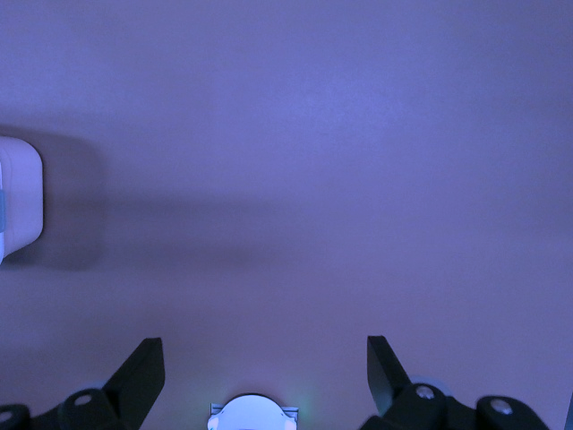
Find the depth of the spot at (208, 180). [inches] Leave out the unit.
25.0

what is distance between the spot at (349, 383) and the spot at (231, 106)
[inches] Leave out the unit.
23.6

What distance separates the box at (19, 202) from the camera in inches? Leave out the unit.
21.9

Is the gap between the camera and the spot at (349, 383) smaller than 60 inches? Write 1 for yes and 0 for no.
1

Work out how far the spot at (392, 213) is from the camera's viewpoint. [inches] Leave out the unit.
25.6

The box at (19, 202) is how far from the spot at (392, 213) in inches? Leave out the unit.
25.1

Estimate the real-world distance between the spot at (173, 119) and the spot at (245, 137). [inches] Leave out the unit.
5.2

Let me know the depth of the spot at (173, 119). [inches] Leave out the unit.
24.2

